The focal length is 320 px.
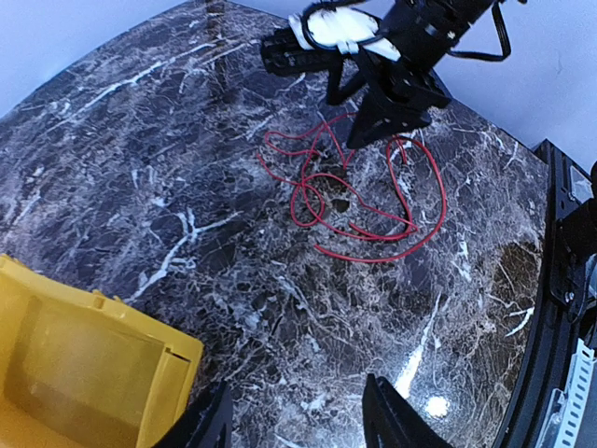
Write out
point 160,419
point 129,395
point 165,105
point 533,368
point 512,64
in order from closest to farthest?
1. point 160,419
2. point 129,395
3. point 533,368
4. point 165,105
5. point 512,64

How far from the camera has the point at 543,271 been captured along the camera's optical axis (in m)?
0.290

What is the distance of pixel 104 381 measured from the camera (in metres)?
0.194

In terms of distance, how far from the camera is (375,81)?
210mm

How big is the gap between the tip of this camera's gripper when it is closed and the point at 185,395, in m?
0.123

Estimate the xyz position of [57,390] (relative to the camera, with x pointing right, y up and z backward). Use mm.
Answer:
(-183, -130, -181)

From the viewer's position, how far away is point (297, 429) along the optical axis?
200 mm

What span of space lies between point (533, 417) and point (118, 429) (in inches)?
14.35

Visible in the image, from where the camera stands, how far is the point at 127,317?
0.512 feet

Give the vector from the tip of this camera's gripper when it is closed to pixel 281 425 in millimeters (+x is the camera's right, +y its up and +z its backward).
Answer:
(-9, -90, -108)

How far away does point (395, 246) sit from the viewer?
0.928 ft

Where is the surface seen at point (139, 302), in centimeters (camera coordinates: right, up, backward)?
(-12.1, -6.2, -23.1)

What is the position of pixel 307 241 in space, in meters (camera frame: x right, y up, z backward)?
(0.014, -0.014, -0.276)

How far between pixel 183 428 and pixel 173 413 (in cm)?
13.4

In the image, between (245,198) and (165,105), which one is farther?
(165,105)

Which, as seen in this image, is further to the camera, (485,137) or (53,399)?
(485,137)

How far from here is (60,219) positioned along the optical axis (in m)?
0.255

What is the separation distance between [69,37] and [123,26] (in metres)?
0.112

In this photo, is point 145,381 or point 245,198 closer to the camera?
point 145,381

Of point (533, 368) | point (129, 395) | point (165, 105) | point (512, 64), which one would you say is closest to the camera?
point (129, 395)

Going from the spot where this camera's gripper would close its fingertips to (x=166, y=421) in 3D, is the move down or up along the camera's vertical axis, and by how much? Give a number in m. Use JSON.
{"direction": "down", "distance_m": 0.068}

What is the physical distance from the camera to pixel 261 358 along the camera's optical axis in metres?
0.224

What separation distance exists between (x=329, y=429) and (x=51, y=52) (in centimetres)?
60.6

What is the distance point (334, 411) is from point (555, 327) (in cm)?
26.5

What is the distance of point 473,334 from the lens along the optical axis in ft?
0.813

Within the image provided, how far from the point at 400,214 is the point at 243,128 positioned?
18.6 cm

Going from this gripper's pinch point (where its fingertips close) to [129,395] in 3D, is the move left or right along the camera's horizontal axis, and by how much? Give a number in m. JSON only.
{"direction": "left", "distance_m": 0.122}
